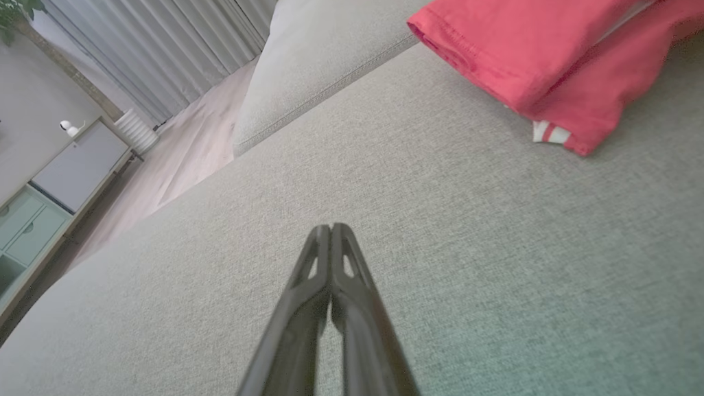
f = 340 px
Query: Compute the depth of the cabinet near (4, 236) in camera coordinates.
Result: 1.649 metres
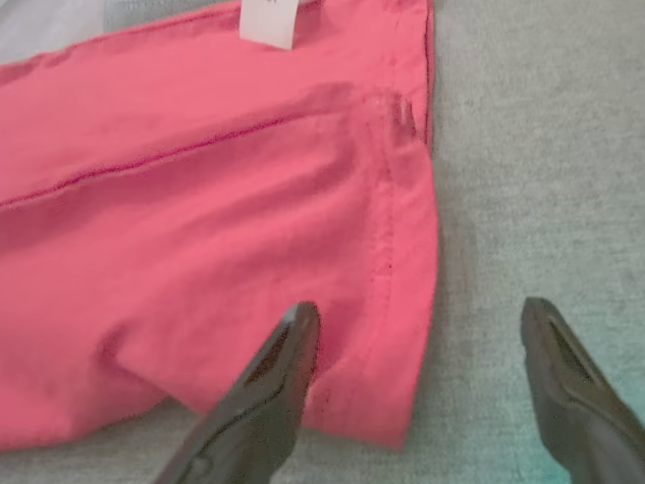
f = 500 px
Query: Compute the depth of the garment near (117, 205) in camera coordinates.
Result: 0.161 metres
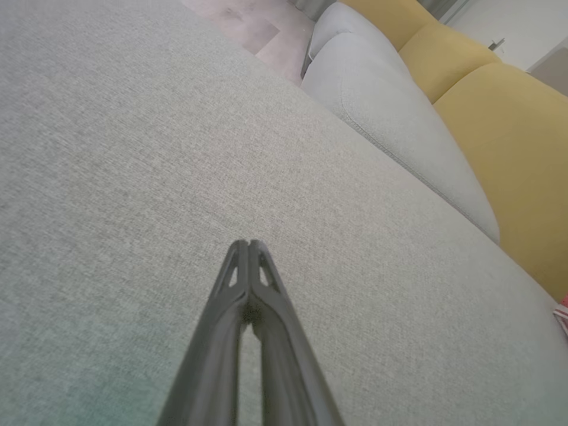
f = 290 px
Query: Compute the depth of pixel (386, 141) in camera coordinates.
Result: 0.629 metres
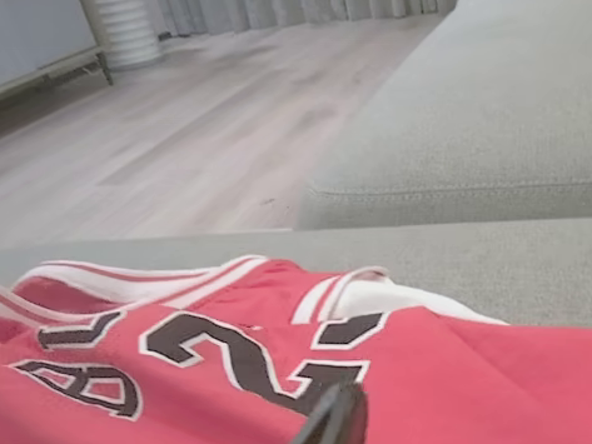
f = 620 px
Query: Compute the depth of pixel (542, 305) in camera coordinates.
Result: 0.266 metres
